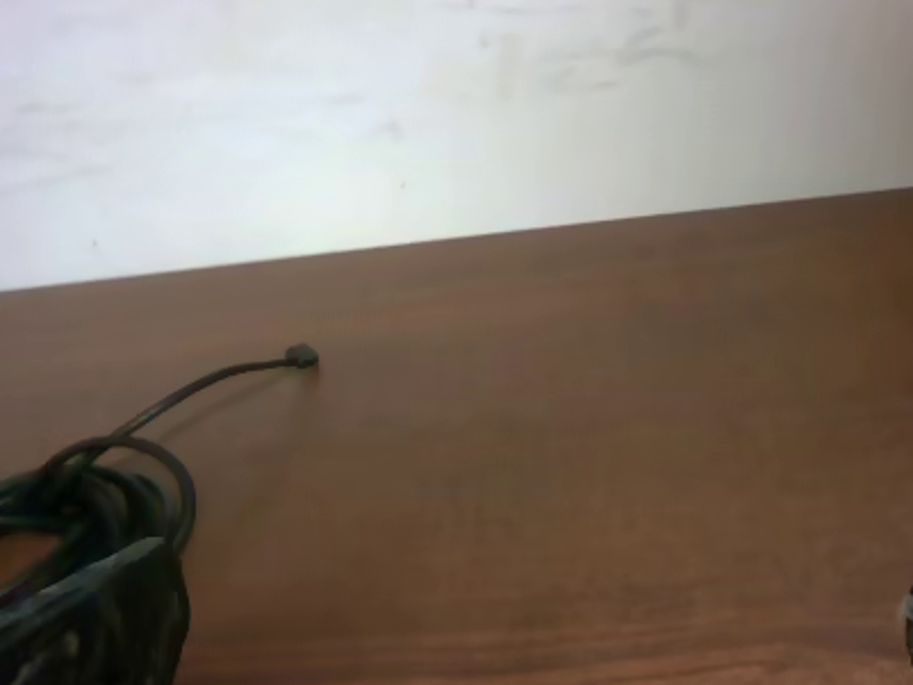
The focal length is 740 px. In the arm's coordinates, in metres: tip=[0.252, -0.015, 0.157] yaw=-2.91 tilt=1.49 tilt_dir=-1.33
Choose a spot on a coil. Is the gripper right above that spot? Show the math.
Coil: at (35, 520)
Going straight down, the gripper lands: below the image
Error right in the image ≈ -0.261 m
Error up in the image ≈ 0.190 m
Image right, in the arm's axes = (cos(yaw), sin(yaw)) = (cos(-2.91), sin(-2.91)) = (-0.973, -0.230)
Image up, in the arm's axes = (-sin(yaw), cos(yaw)) = (0.230, -0.973)
Move = error right · image right + error up · image up = -0.261 · (-0.973, -0.230) + 0.190 · (0.230, -0.973) = (0.298, -0.125) m
New position = tip + move = (0.252, -0.015) + (0.298, -0.125) = (0.550, -0.140) m
Distance to move = √(0.298² + (-0.125)²) = 0.323 m
Lined up (within 0.02 m)? 0.323 ≥ 0.02, so no
